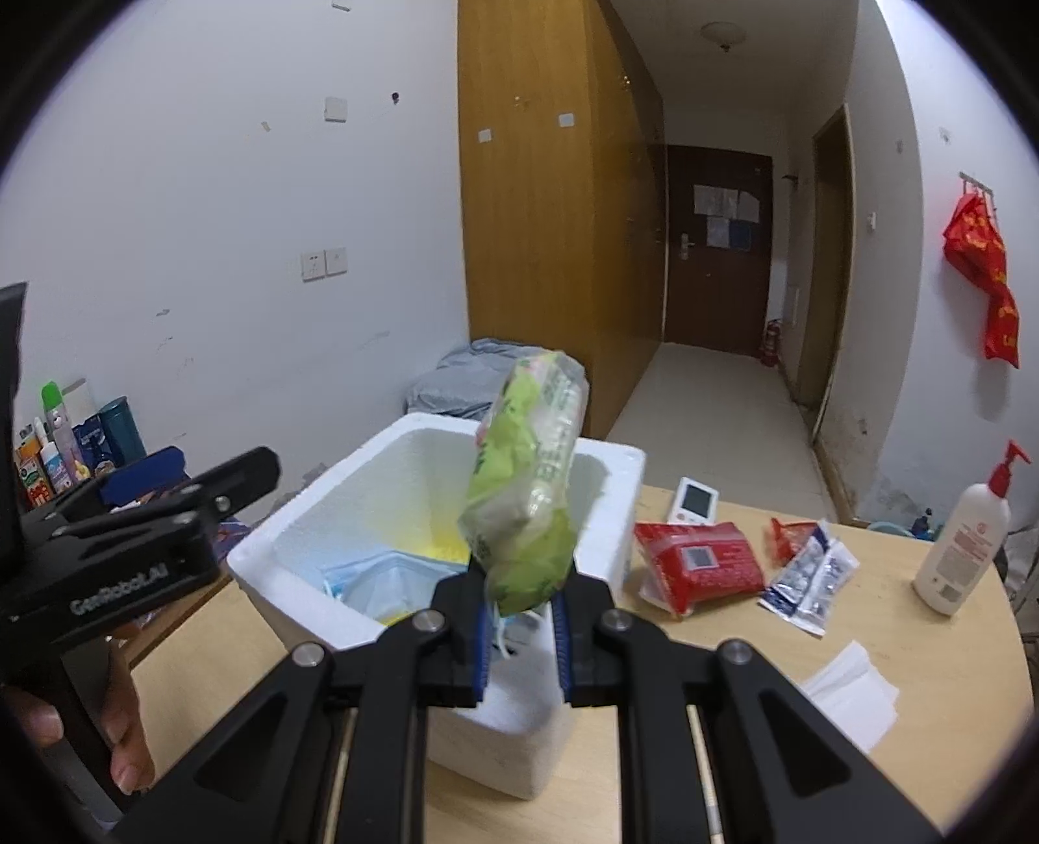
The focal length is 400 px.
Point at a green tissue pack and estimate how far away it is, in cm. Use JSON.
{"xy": [526, 494], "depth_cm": 9.1}
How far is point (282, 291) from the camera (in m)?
0.910
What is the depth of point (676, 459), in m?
1.916
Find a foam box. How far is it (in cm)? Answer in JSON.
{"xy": [362, 623], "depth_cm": 13.2}
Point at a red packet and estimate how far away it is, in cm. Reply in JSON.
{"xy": [697, 564], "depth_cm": 28.1}
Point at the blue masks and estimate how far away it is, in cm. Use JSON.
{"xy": [376, 577], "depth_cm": 22.5}
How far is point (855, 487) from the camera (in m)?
1.277
